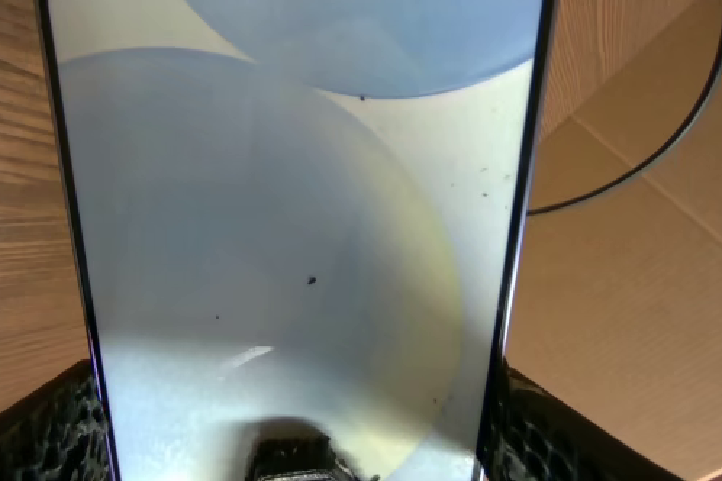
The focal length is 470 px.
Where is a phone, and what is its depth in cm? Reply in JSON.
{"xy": [297, 96], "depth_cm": 6.9}
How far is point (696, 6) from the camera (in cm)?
55.9
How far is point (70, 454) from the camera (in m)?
0.078
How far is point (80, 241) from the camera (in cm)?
7.8
